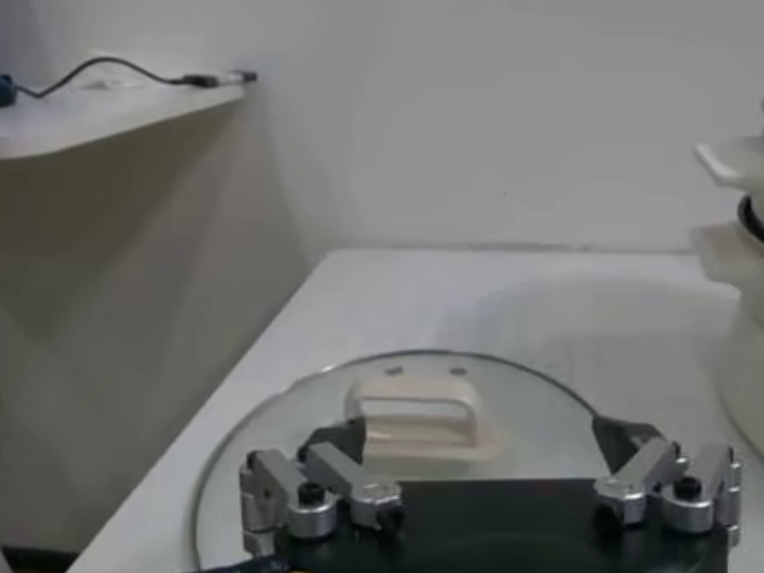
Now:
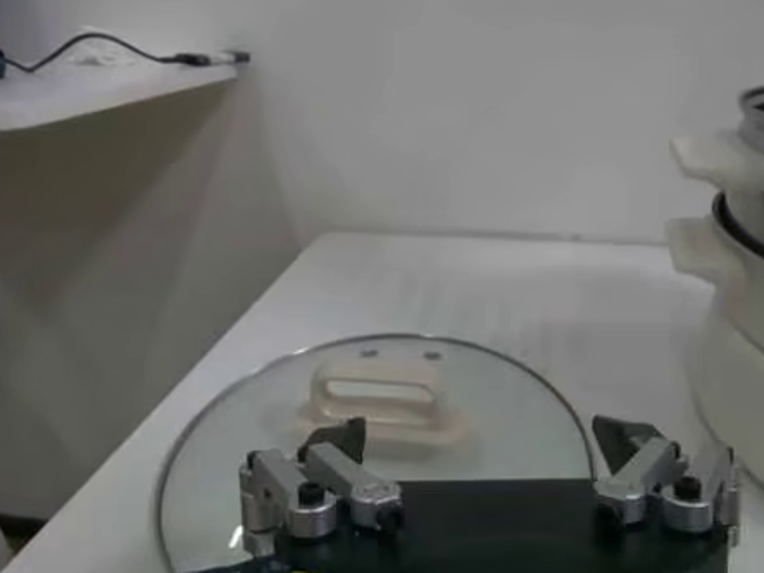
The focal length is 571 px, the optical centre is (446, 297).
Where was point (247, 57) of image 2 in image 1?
[254, 77]
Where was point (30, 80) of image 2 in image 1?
[39, 106]
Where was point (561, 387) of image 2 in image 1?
[589, 398]
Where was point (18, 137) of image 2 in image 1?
[23, 162]
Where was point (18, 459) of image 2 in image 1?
[23, 488]
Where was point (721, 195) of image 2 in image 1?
[747, 201]
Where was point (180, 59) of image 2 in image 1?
[188, 81]
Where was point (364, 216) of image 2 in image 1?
[374, 232]
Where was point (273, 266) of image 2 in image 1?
[283, 285]
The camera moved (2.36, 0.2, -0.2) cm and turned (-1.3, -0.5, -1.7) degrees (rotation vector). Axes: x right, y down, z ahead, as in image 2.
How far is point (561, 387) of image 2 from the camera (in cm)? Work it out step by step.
Match in image 1: (589, 398)
Lens distortion: small
Corrected for the turn = (589, 398) rotated by (1.3, 0.5, 1.7) degrees = (591, 389)
Disparity in x = 591 - 561 = 30 px
Pixels from centre = 591 - 446 = 145 px
Depth = (focal length × move right - pixels from centre × move ahead) / disparity = (571 × 2.36 - 145 × (-0.2)) / 30 = (1347.56 - (-29)) / 30 = 1376.56 / 30 = 45.9 cm
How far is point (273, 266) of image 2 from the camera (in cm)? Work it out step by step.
Match in image 1: (283, 285)
Lens distortion: small
Corrected for the turn = (283, 285) rotated by (1.3, 0.5, 1.7) degrees = (289, 267)
Disparity in x = 289 - 273 = 16 px
Pixels from centre = 289 - 446 = -157 px
Depth = (focal length × move right - pixels from centre × move ahead) / disparity = (571 × 2.36 - (-157) × (-0.2)) / 16 = (1347.56 - 31.4) / 16 = 1316.16 / 16 = 82.3 cm
